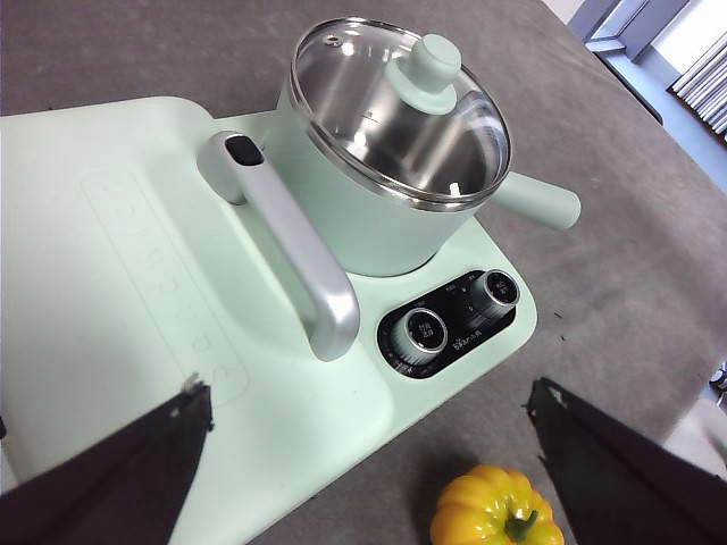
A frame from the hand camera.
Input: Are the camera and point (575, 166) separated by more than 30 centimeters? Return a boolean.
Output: true
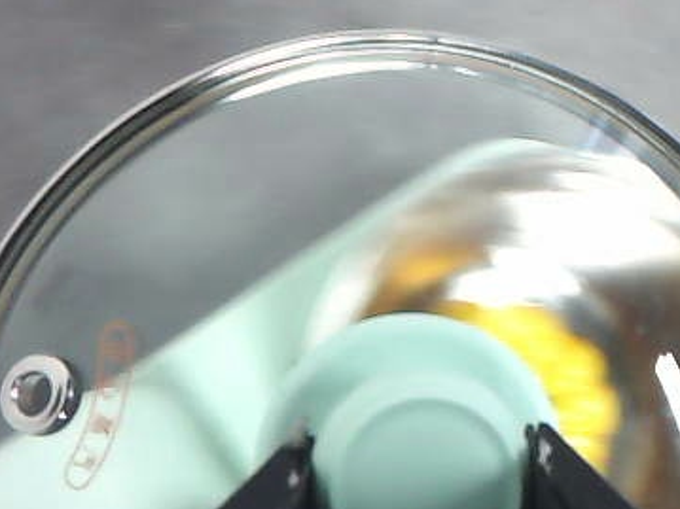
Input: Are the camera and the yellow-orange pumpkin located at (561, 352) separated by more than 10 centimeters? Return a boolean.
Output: true
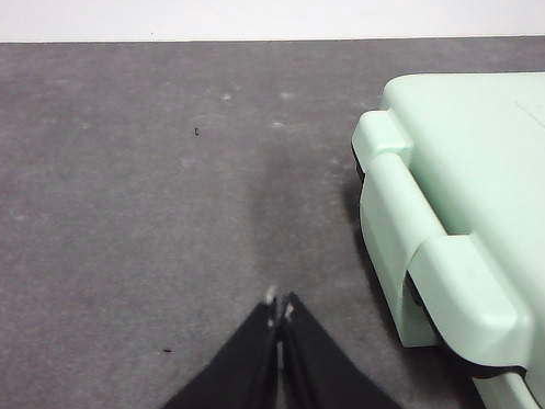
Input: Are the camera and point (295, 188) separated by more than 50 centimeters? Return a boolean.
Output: false
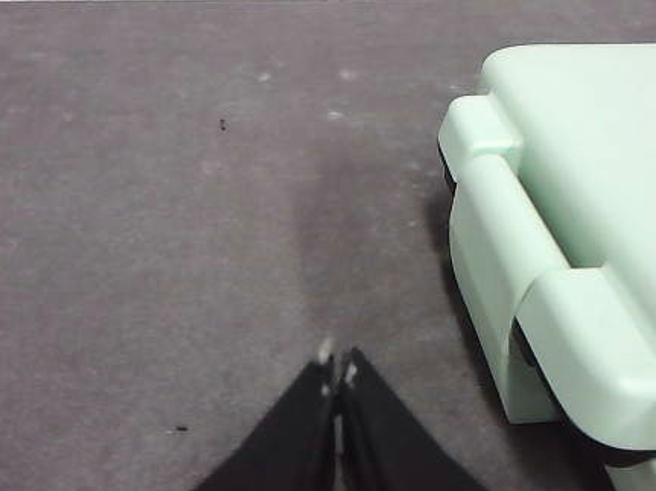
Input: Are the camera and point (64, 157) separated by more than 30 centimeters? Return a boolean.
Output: true
